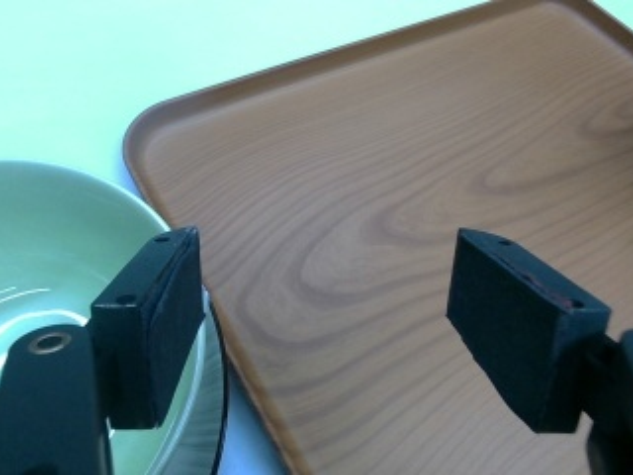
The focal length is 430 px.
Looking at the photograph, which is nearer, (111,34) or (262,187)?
(262,187)

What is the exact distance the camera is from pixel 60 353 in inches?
2.46

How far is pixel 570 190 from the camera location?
0.266 m

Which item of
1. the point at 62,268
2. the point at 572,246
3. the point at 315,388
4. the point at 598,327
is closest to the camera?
the point at 598,327

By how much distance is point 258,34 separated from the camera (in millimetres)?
287

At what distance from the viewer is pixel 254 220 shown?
0.214 meters

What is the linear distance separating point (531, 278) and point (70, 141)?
0.224 m

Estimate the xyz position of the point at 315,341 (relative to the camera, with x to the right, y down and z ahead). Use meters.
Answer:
(-0.001, 0.046, 0.191)

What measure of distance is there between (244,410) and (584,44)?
14.47 inches

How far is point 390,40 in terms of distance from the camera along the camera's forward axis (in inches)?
11.69

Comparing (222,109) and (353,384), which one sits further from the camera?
(222,109)

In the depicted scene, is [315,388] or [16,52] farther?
[16,52]

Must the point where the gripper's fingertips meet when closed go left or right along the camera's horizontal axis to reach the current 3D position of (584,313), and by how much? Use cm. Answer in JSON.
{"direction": "right", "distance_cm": 4.1}

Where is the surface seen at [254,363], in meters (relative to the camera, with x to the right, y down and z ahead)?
(-0.027, 0.053, 0.181)

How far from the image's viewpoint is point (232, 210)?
21.5cm

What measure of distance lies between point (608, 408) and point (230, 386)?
137 mm

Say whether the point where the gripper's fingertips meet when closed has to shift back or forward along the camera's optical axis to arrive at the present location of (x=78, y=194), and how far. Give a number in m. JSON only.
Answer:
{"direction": "forward", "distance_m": 0.021}

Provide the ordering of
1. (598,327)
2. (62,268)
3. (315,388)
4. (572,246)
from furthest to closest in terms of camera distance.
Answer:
(572,246), (315,388), (62,268), (598,327)

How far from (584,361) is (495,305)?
18 mm

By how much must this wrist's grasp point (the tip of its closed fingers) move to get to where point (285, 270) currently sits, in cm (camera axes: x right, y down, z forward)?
(-1.6, 0.8, 9.1)

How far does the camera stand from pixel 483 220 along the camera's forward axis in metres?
0.242

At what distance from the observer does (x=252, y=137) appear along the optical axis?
24.0 centimetres

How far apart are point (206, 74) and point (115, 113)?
6.1 centimetres

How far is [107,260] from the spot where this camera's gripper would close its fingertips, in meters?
0.087

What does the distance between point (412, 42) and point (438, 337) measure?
21.1 cm

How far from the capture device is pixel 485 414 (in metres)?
0.190

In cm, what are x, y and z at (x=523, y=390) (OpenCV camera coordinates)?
(3.7, 2.8, 8.0)
